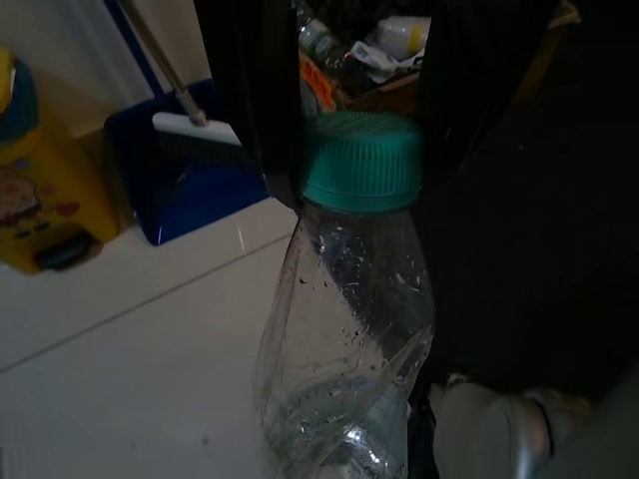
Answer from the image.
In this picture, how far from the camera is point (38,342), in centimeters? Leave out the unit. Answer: 64.4
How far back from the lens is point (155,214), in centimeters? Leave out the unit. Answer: 77.1
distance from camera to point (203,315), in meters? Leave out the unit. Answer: 0.659
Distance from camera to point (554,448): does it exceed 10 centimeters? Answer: Yep.
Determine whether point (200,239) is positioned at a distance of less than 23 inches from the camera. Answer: Nope.
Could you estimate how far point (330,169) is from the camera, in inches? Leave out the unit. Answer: 3.1
